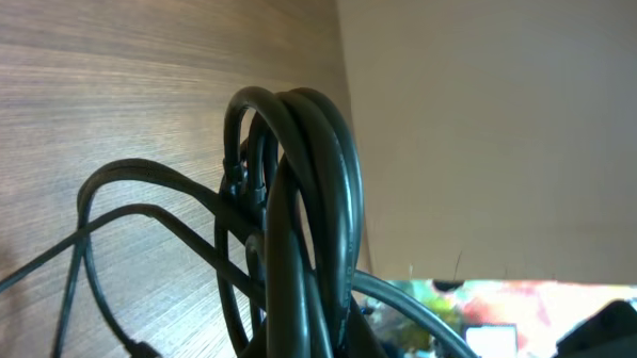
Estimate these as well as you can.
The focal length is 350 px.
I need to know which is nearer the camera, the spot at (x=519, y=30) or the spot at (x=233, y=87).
The spot at (x=233, y=87).

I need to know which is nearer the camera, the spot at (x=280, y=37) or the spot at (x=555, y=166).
The spot at (x=280, y=37).

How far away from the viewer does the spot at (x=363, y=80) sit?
85.8 centimetres.

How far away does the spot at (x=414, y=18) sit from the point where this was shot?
78.5 centimetres.

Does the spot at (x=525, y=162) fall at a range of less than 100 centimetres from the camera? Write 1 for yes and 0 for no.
1

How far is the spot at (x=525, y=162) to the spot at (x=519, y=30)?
28.1 centimetres.

